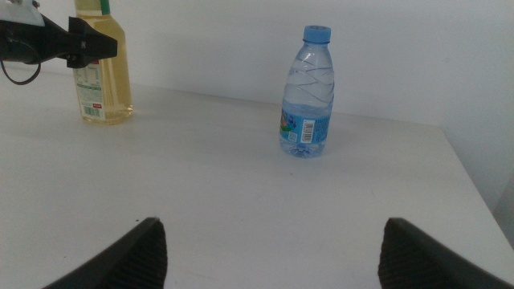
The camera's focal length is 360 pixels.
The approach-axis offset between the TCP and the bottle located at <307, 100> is 34.6cm.
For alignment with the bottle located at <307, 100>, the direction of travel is right.
